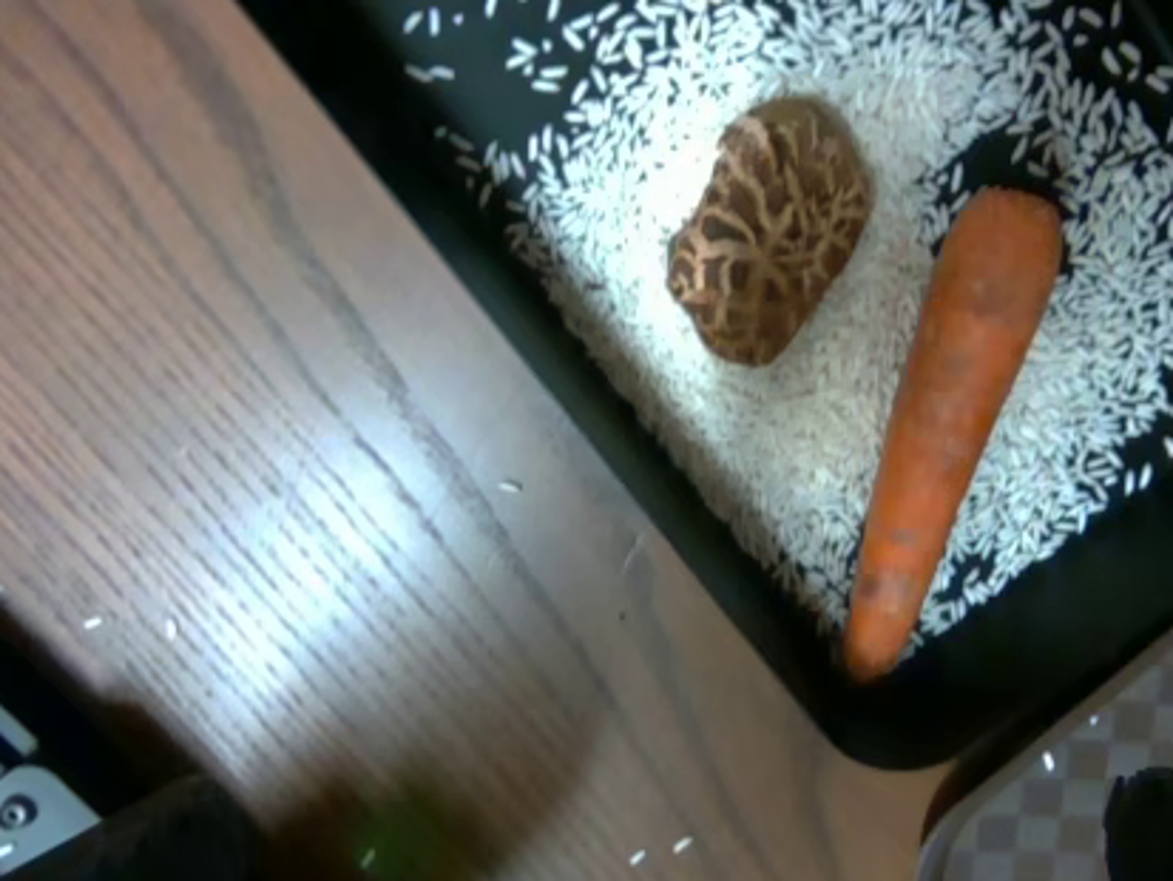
Question: Sorting the image centre and the carrot by x descending, which comes first, the centre or the object?
Answer: The object.

Question: If the image were mistakenly rotated a full 360 degrees, which side of centre would the carrot land on, left or right?
Answer: Right.

Question: If a grasp were aimed at the exact centre of this view, on which side of the gripper would the black tray at (995, 677) be, right or left?
Answer: Right.

